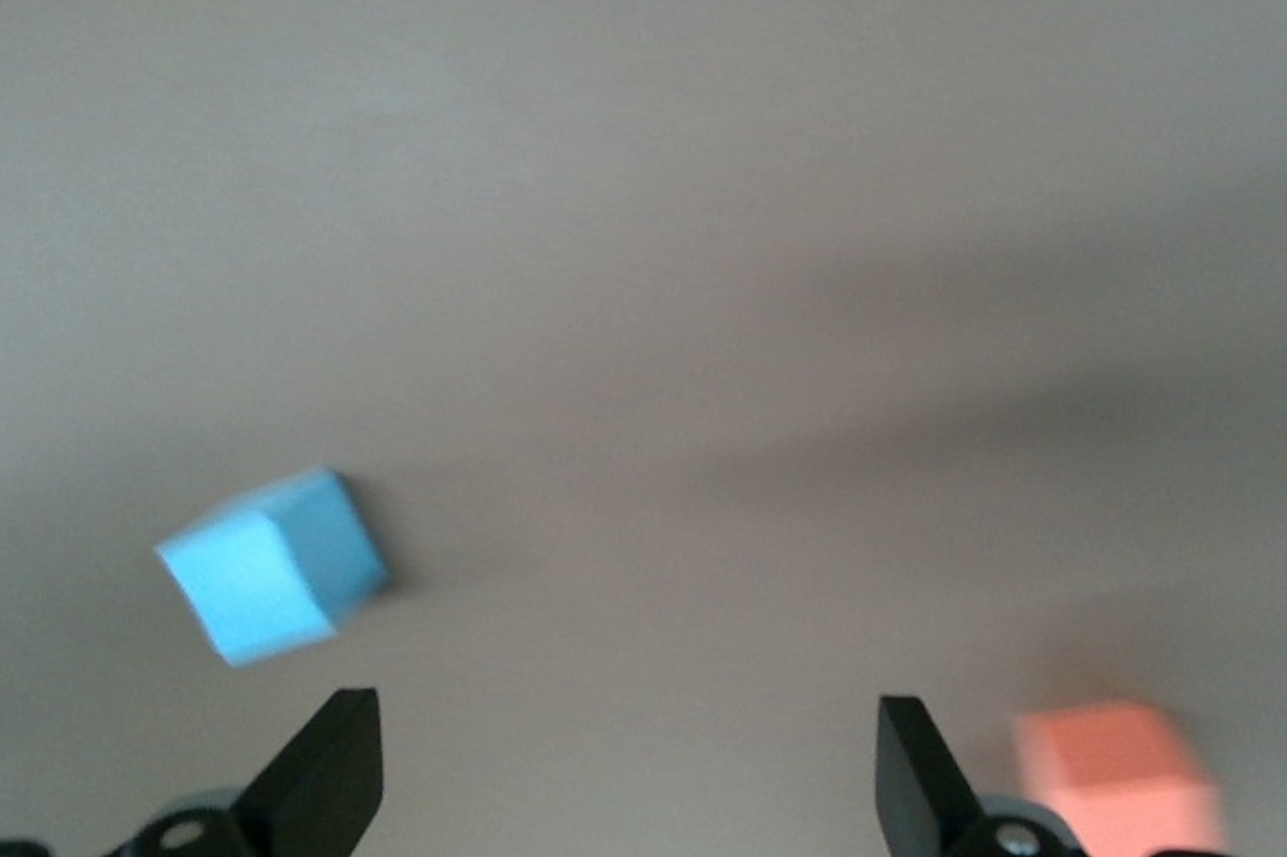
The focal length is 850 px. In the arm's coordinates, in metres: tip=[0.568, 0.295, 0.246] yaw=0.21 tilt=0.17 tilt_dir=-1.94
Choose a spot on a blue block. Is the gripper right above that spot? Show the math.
Blue block: pixel (274, 565)
Where the gripper would land: (713, 393)
Gap right in the picture ≈ -0.200 m
Gap up in the picture ≈ -0.071 m
Picture right, in the arm's axes = (cos(yaw), sin(yaw)) = (cos(0.21), sin(0.21)) = (0.978, 0.208)
Picture up, in the arm's axes = (-sin(yaw), cos(yaw)) = (-0.208, 0.978)
Move = gap right × picture right + gap up × picture up = -0.200 × (0.978, 0.208) + (-0.071) × (-0.208, 0.978) = (-0.181, -0.111) m
Goal = tip + move = (0.568, 0.295) + (-0.181, -0.111) = (0.387, 0.184) m
Length of the move = √((-0.181)² + (-0.111)²) = 0.212 m
Lined up (within 0.02 m)? 0.212 ≥ 0.02, so no
